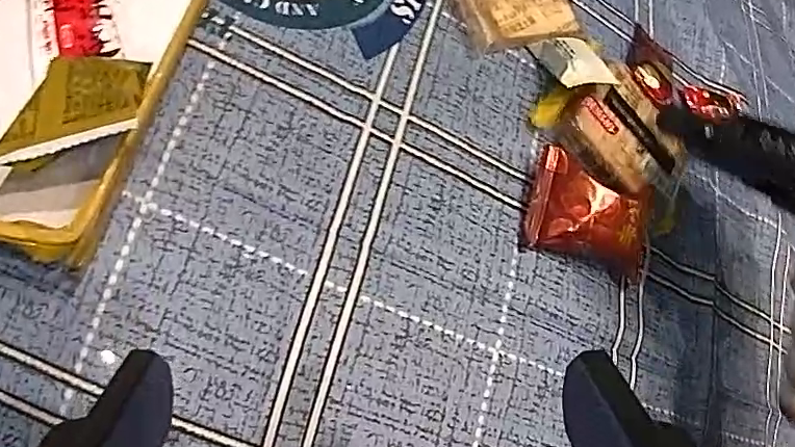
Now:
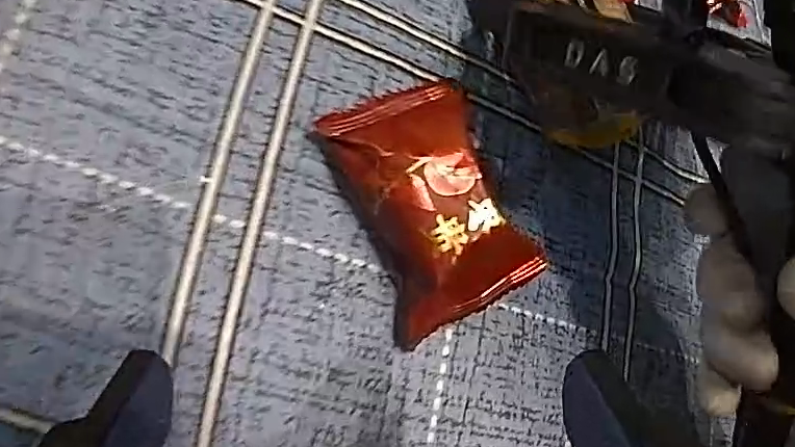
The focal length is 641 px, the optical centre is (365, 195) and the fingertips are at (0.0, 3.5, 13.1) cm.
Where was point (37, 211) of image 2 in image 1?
[196, 268]
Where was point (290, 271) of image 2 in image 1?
[377, 326]
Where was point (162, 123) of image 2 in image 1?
[290, 211]
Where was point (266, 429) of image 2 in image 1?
[352, 441]
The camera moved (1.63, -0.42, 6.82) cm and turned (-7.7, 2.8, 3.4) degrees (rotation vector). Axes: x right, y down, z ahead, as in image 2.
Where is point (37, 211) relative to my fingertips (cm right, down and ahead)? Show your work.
Match in image 1: (196, 268)
Lens distortion: too large to triangulate
Depth by eye: about 15.5 cm
Right of the camera: about -8.7 cm
Down from the camera: about 0.4 cm
Offset = (right, down, depth) - fingertips = (-8.7, 0.4, 15.5) - (0.0, 3.5, 13.1) = (-8.7, -3.1, 2.4) cm
Between the fingers? no
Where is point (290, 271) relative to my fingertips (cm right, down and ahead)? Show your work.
Match in image 1: (377, 326)
Lens distortion: small
Without the rotation = (377, 326) rotated by (7.7, -2.8, -3.4) degrees = (351, 238)
Parallax in x = 351 - 290 = 61 px
Pixels from centre = 351 - 365 = -14 px
Depth = (focal length * move right - pixels from centre * move ahead) / parallax = (641 * 1.63 - (-14) * 6.82) / 61 = (1044.83 - (-95.48)) / 61 = 1140.31 / 61 = 18.7 cm
Right of the camera = (x - centre x) * depth / focal length = (290 - 365) * 18.7 / 641 = -2.2 cm
Down from the camera = (y - centre y) * depth / focal length = (271 - 195) * 18.7 / 641 = 2.2 cm
Offset = (right, down, depth) - fingertips = (-2.2, 2.2, 18.7) - (0.0, 3.5, 13.1) = (-2.2, -1.3, 5.6) cm
Between the fingers? no
